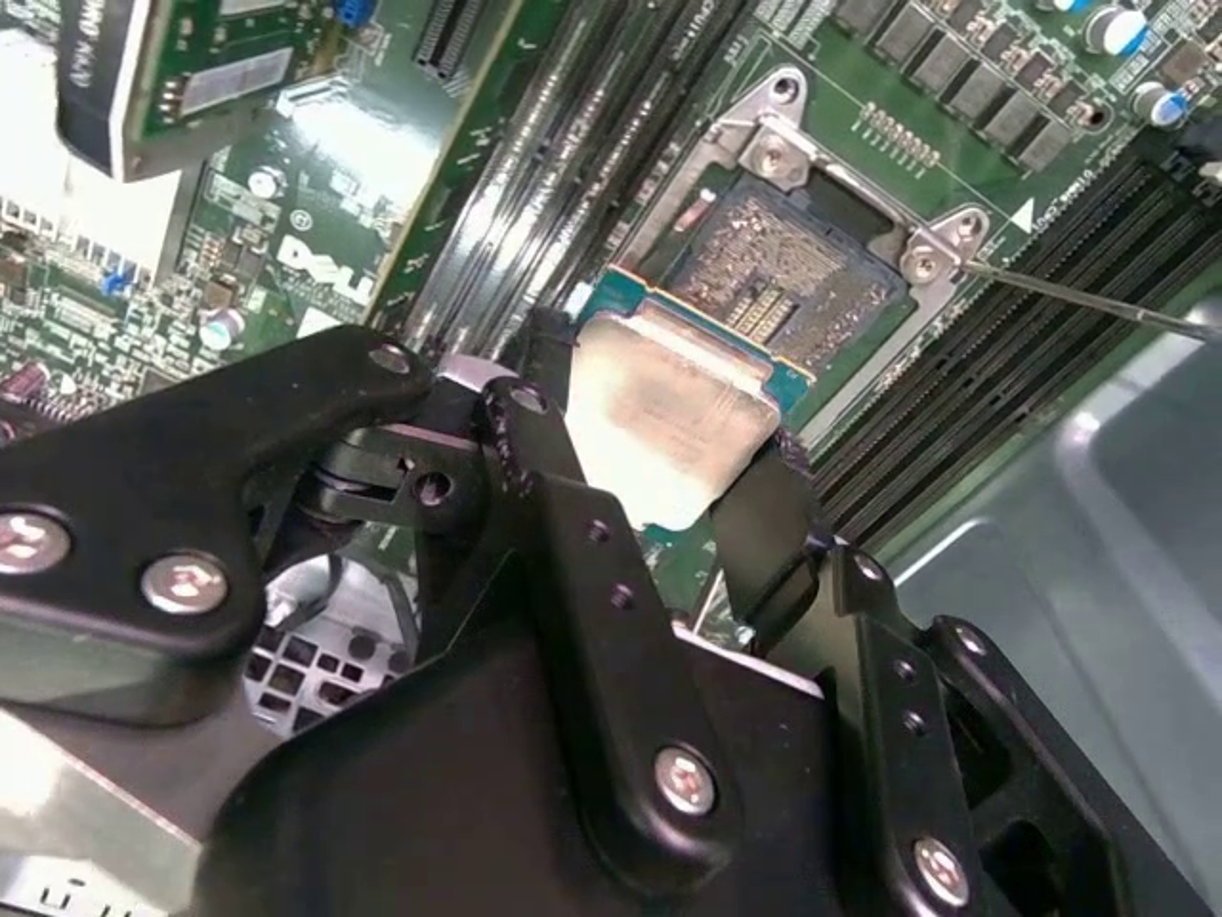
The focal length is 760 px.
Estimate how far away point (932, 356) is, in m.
0.199
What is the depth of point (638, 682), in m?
0.068
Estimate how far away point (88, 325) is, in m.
0.210
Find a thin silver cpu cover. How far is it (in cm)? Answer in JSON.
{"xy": [673, 411], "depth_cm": 14.6}
